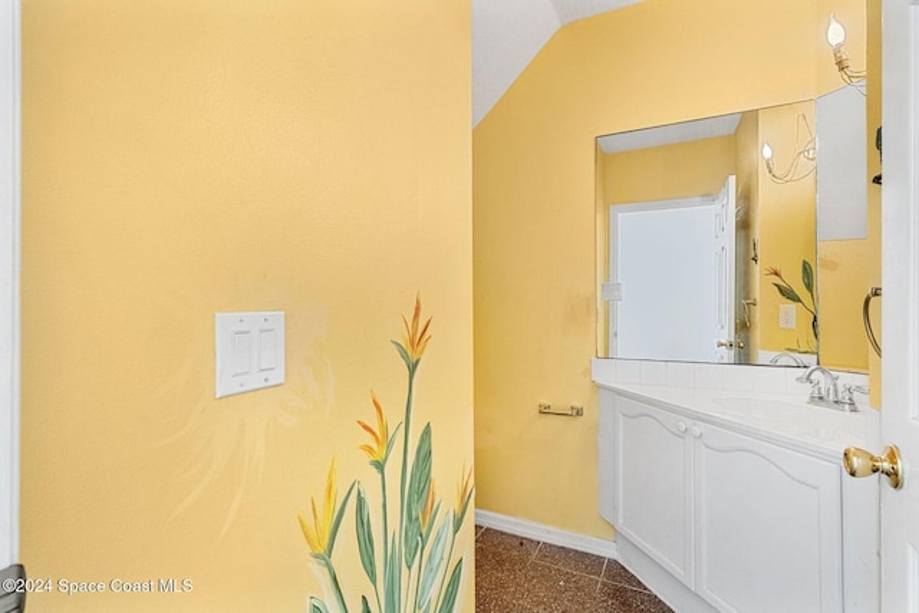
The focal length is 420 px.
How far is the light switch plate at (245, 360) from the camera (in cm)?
60.1
